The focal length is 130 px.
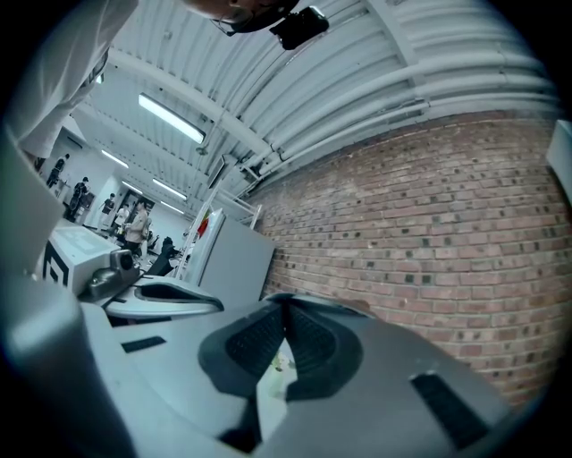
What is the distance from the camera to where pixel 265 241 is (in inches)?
42.89

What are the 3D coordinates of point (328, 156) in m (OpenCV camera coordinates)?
(0.441, -0.777, 1.305)

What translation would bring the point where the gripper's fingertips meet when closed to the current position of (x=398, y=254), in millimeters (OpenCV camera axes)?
(551, 66, 443)

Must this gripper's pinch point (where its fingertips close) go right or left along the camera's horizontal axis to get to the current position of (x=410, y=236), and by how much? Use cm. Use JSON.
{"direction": "right", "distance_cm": 61.8}

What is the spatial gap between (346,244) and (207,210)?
133.0cm

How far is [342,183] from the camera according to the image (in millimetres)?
1007

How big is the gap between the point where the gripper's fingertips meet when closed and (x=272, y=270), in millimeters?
1098

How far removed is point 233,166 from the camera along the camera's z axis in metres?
2.043

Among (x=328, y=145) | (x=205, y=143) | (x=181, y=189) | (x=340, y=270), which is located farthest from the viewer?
(x=181, y=189)

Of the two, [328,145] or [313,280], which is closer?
[313,280]

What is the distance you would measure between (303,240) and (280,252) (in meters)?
0.258

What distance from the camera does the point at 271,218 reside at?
155.4 centimetres

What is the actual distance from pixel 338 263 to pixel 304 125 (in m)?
1.206

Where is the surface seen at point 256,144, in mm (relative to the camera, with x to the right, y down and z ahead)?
(-423, -1177, 1660)

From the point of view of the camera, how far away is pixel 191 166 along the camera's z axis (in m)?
2.621

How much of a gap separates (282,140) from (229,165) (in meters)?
1.229

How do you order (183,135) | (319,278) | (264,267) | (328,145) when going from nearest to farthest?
1. (319,278)
2. (264,267)
3. (328,145)
4. (183,135)

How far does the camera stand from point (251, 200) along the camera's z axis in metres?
2.353

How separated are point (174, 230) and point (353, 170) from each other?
19.310 ft

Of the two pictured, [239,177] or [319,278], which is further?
[239,177]

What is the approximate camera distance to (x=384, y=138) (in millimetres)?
870

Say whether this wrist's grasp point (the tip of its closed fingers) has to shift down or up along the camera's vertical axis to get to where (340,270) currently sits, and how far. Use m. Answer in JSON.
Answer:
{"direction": "down", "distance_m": 0.181}

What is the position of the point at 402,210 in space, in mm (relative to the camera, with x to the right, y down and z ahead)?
(633, -107, 606)

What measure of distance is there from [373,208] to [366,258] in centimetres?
30.9

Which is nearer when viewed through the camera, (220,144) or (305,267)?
(305,267)

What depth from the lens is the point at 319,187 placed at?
3.920 feet

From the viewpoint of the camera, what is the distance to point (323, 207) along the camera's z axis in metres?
1.055
